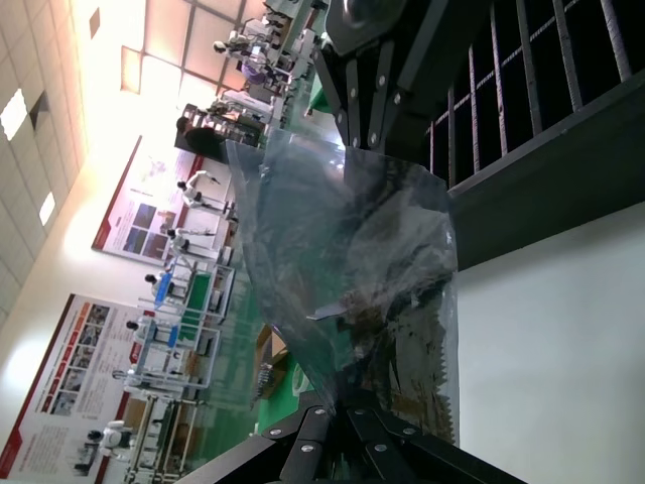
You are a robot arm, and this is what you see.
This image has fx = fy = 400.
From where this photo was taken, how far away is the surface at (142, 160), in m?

Its depth is about 8.354 meters.

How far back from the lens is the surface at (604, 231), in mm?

415 millimeters.

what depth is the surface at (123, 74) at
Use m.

8.523 meters.

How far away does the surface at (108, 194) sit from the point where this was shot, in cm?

786.2 centimeters.

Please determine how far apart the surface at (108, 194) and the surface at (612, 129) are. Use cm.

The distance is about 881.0 centimeters.

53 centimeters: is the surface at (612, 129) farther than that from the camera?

No.

